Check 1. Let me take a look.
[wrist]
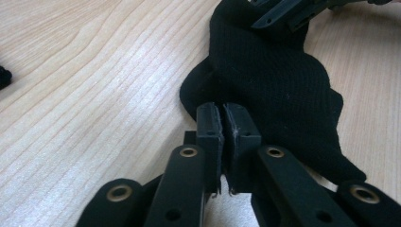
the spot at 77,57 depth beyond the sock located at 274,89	2.1 centimeters
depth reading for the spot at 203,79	10.5 centimeters
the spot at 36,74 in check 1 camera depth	11.3 centimeters
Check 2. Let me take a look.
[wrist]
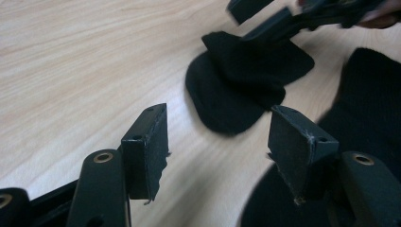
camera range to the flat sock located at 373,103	19.5 centimeters
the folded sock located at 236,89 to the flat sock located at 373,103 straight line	13.6 centimeters
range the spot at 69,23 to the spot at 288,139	21.1 centimeters
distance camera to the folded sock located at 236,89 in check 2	17.9 centimeters
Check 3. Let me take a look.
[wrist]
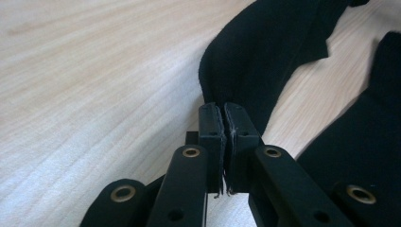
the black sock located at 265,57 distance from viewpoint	16.2 centimeters
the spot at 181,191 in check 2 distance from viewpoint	12.7 centimeters
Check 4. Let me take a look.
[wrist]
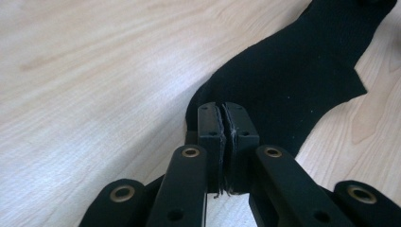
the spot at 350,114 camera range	19.6 centimeters
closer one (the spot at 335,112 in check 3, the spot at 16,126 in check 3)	the spot at 16,126 in check 3
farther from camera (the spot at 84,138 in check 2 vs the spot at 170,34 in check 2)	the spot at 170,34 in check 2
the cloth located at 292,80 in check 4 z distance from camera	18.6 centimeters
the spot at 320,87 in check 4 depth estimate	19.1 centimeters
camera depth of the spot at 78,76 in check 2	15.9 centimeters
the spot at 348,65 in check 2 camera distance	22.6 centimeters
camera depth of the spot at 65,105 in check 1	10.8 centimeters
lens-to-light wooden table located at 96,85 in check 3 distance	14.1 centimeters
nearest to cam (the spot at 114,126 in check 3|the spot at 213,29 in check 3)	the spot at 114,126 in check 3
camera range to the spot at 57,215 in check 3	10.5 centimeters
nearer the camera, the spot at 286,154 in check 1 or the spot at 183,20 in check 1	the spot at 286,154 in check 1
